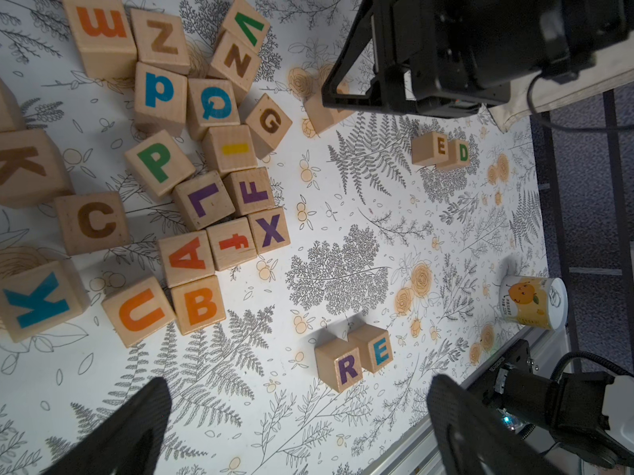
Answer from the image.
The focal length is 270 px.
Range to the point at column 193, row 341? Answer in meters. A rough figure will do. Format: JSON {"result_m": 0.19}
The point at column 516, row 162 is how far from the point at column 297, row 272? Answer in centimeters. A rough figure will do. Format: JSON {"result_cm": 51}
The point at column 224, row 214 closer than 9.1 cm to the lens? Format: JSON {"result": false}
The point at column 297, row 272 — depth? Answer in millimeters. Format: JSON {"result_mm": 248}
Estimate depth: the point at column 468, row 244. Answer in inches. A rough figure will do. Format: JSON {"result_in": 17}
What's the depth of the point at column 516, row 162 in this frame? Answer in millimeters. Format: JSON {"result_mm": 531}
